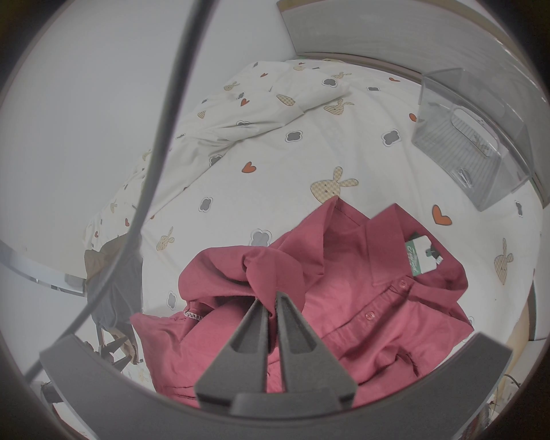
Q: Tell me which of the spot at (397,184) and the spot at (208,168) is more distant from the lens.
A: the spot at (208,168)
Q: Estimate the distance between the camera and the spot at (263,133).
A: 38.4 centimeters
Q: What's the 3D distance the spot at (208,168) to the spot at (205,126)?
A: 13.6 centimeters
